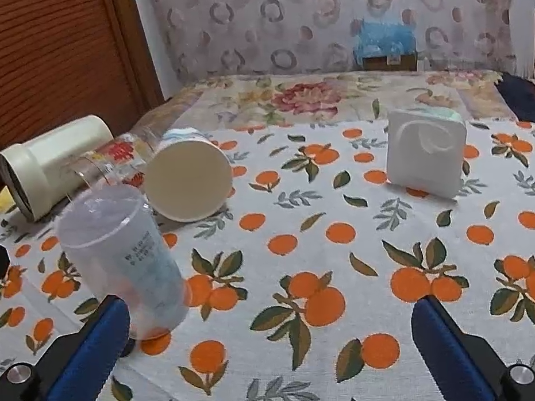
[INFO] true width of the paper cup: 70 millimeters.
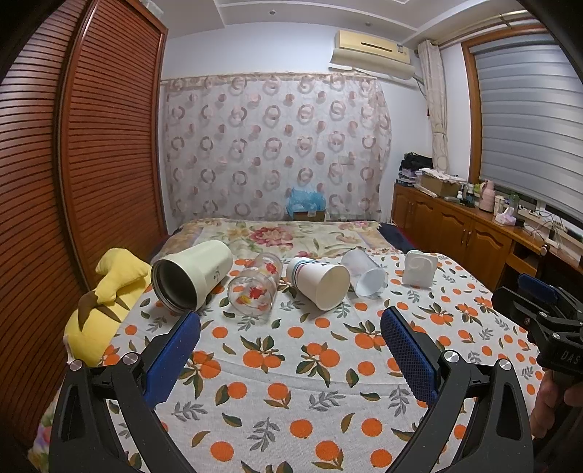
[INFO] true width of the white paper cup at 319,282: 60 millimeters.
